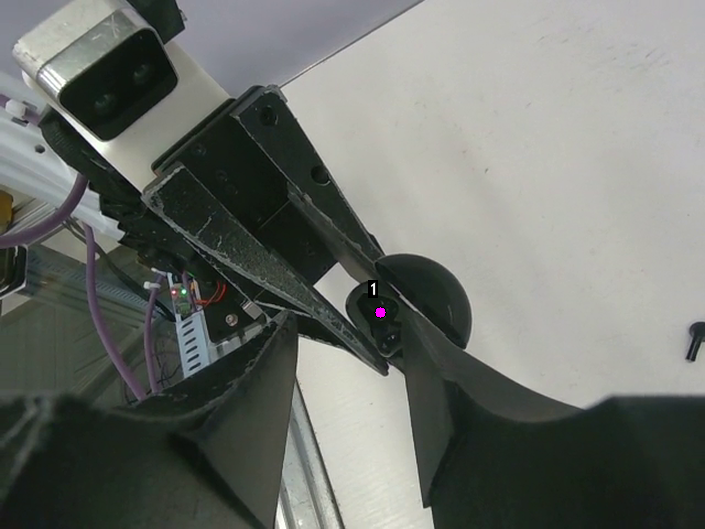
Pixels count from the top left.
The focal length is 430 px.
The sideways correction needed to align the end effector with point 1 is 1.2 centimeters to the right.
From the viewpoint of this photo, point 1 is 16.9 centimeters away.
